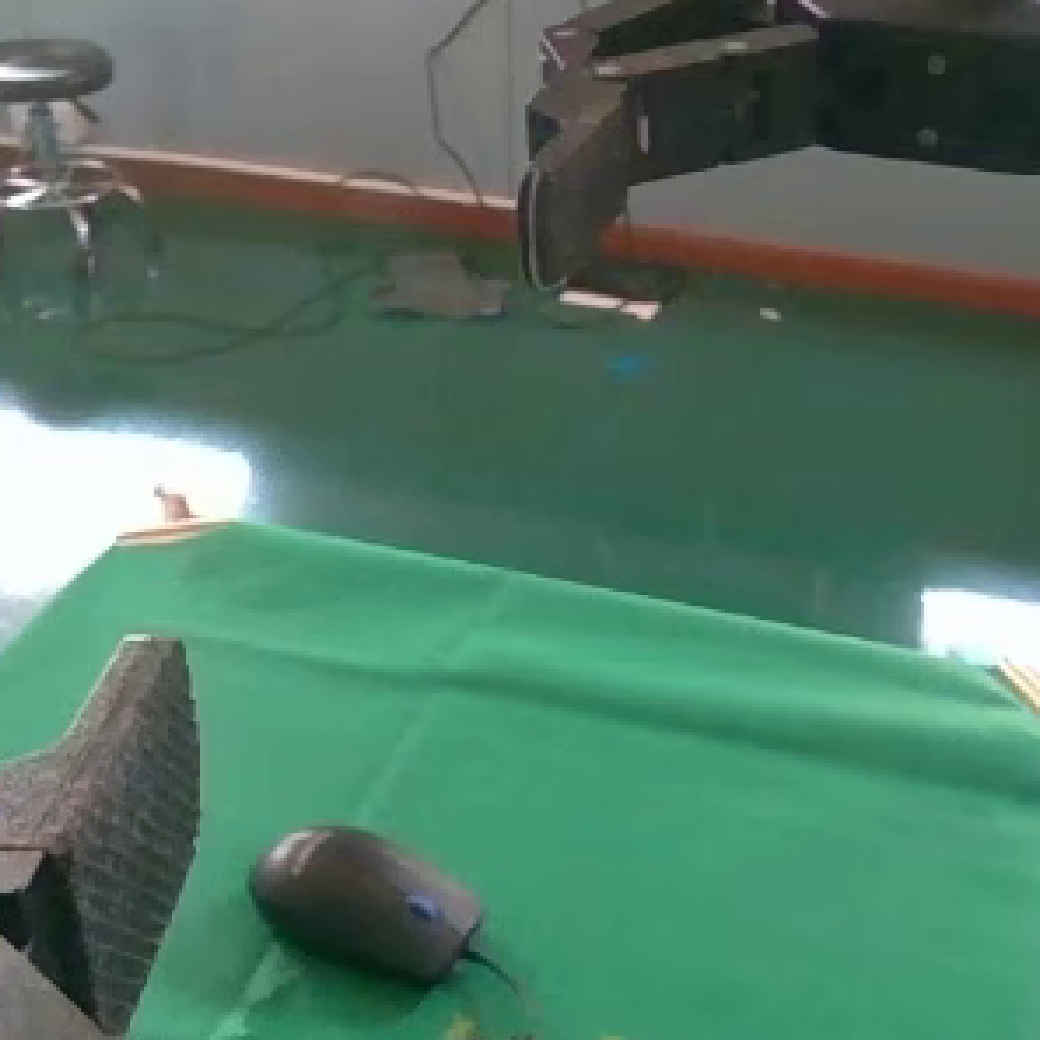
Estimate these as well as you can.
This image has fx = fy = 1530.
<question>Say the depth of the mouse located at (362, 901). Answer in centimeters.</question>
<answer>It's about 66.7 centimeters away.</answer>
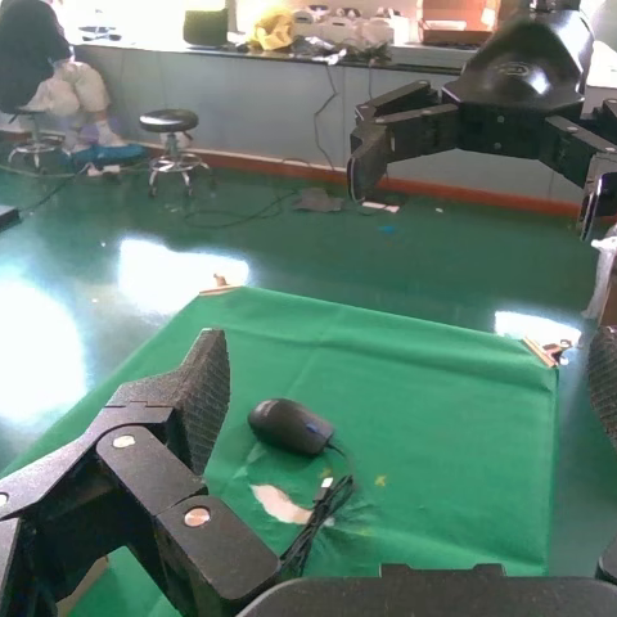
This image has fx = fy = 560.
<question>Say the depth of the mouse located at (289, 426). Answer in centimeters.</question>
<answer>It's about 66.7 centimeters away.</answer>
